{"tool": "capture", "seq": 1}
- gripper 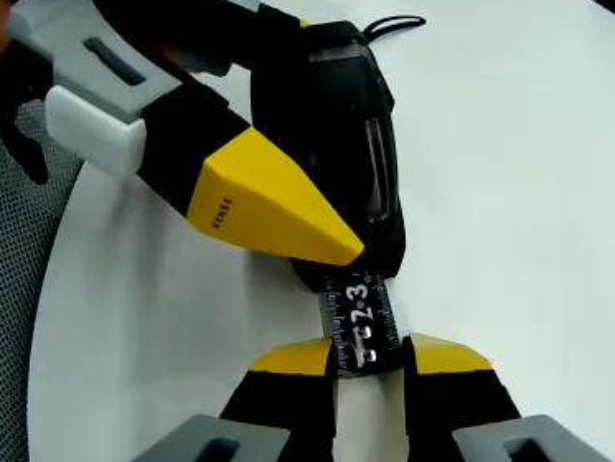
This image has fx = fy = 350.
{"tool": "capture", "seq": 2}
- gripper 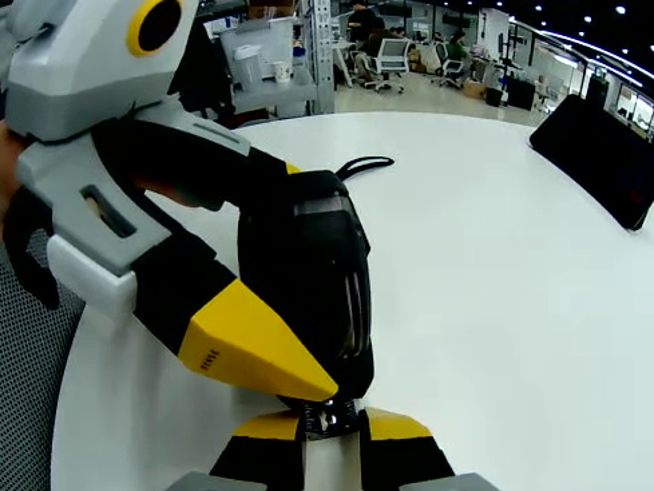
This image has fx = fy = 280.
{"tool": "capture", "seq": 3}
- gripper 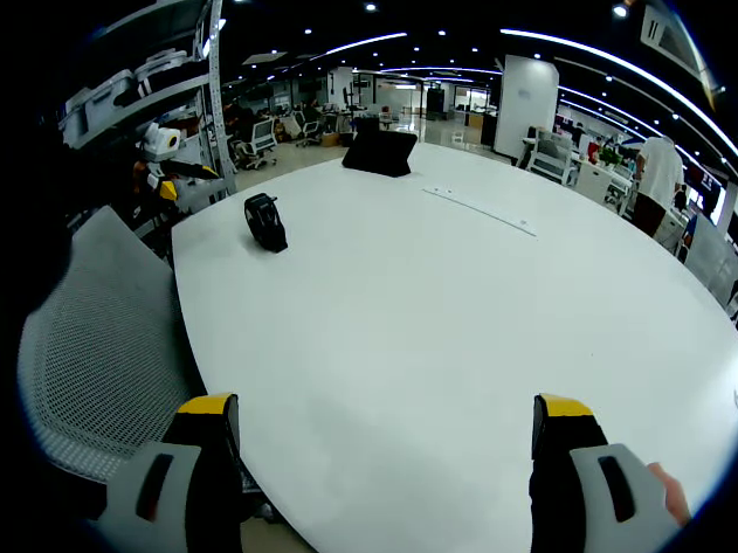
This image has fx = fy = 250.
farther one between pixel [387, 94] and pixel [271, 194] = Pixel [387, 94].
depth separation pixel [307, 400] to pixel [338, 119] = 385.6cm.
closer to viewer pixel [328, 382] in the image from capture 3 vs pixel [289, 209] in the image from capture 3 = Pixel [328, 382] in the image from capture 3.
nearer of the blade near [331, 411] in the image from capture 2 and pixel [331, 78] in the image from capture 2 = The blade near [331, 411] in the image from capture 2.
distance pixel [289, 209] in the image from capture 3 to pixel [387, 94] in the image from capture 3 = 603.5cm.
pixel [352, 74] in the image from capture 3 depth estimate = 451.9cm.
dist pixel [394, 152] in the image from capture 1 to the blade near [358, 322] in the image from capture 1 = 5.8cm.
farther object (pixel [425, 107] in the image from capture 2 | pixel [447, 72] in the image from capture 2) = Pixel [447, 72] in the image from capture 2.
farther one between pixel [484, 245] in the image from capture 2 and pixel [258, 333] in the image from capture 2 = Pixel [484, 245] in the image from capture 2.
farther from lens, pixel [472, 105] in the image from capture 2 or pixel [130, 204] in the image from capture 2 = Pixel [472, 105] in the image from capture 2.
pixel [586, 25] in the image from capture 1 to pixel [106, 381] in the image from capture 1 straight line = 48.4cm.
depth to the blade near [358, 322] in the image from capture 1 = 11.6cm.
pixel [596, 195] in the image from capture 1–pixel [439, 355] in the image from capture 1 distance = 13.2cm.
